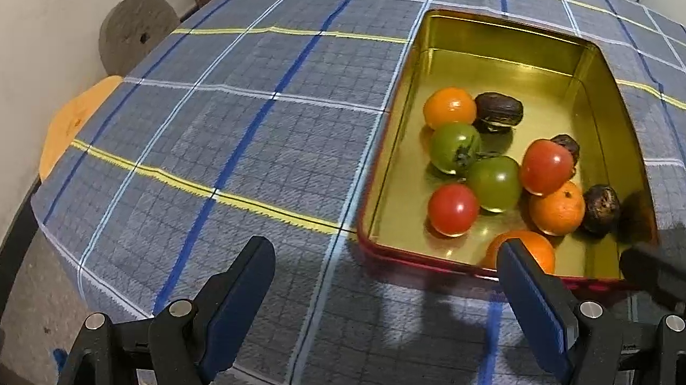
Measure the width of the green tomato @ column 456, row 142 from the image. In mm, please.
It measures about 33 millimetres.
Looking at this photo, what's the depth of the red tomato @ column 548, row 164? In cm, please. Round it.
17 centimetres, roughly.
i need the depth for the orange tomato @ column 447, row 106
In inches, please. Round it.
9 inches, roughly.
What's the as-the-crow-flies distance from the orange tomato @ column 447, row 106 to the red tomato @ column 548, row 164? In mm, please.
Best guess: 87 millimetres.
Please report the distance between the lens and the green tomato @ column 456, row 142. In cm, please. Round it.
It's 21 centimetres away.
